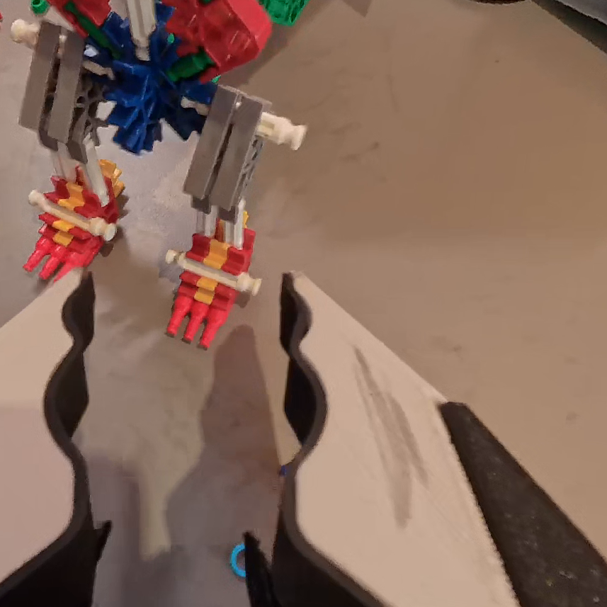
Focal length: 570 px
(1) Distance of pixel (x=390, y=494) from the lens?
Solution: ~7.9 cm
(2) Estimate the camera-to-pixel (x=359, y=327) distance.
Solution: ~11.6 cm
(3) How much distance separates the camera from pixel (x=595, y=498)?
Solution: ~19.5 cm
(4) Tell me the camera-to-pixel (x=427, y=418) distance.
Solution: ~9.4 cm
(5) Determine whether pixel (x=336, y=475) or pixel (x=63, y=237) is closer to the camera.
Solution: Pixel (x=336, y=475)
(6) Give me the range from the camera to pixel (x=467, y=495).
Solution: ~8.1 cm
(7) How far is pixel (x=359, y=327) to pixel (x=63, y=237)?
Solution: ~12.3 cm
